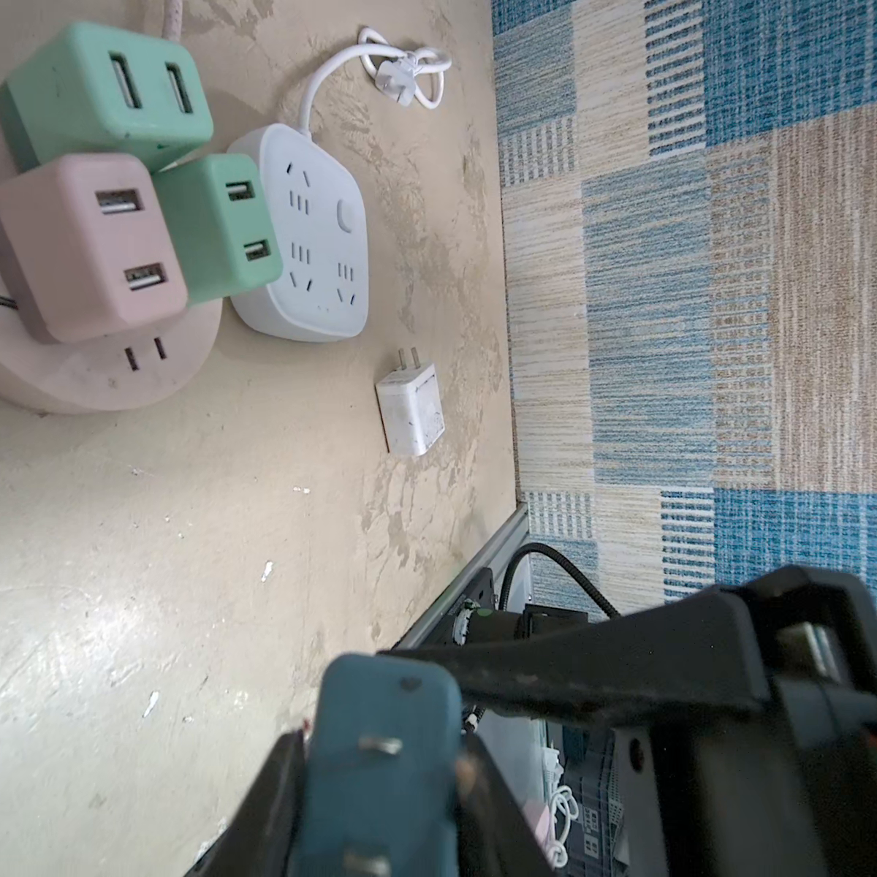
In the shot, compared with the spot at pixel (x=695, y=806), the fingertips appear higher.
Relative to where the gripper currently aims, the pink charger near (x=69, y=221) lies 0.074m to the left and 0.075m up.
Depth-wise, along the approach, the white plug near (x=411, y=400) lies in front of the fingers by 0.275m.
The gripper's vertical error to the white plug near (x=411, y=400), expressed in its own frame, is 0.062m down.
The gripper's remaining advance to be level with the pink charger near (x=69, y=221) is 0.068m.
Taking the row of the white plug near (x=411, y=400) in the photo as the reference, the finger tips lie below it.
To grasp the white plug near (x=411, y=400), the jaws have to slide right.
